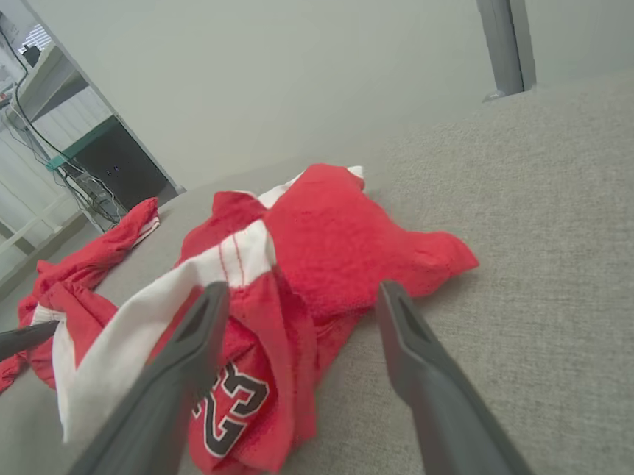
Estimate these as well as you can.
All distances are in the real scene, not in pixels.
pixel (553, 308) to pixel (359, 402) straight line: 8.9 centimeters
pixel (423, 288) depth: 16.9 centimeters
greater camera distance (pixel (573, 328), pixel (351, 233)): Pixel (351, 233)
viewer distance to pixel (167, 51): 83.9 centimeters
pixel (359, 402) depth (from camera): 15.7 centimeters
